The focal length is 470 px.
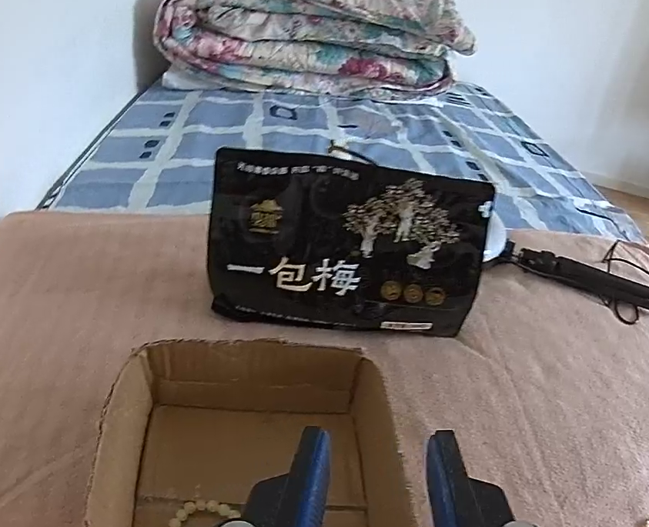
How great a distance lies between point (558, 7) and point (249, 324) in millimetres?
1659

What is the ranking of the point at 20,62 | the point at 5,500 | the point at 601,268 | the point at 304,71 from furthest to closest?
the point at 304,71 → the point at 601,268 → the point at 20,62 → the point at 5,500

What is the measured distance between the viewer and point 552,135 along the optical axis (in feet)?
5.61

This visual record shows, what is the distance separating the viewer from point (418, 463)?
319mm

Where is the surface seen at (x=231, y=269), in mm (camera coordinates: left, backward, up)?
(78, -394, -4)

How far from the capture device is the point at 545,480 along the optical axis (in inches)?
12.26

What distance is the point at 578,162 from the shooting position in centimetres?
178.4

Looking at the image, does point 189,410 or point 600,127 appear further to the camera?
point 600,127

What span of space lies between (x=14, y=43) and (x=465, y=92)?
4.197 feet

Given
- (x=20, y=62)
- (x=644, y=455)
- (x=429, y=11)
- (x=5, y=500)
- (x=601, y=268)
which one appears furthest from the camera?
(x=429, y=11)

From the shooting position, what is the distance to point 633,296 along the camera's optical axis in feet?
1.70

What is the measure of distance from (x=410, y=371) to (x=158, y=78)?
1132mm

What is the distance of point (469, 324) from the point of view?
45.7 cm

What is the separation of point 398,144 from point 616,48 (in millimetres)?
1306

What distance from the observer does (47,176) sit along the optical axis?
0.62 metres

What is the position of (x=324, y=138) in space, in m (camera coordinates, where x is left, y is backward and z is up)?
(0.003, -0.846, 0.229)

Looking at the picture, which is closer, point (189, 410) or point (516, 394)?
point (189, 410)

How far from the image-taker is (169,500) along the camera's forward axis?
0.27 meters

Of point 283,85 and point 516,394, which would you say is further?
point 283,85

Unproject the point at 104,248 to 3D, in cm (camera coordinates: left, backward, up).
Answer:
(24.2, -48.2, 2.2)

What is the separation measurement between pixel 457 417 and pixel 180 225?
0.36 metres

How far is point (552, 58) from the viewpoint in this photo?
1.52 meters

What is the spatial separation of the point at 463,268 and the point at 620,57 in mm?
1722
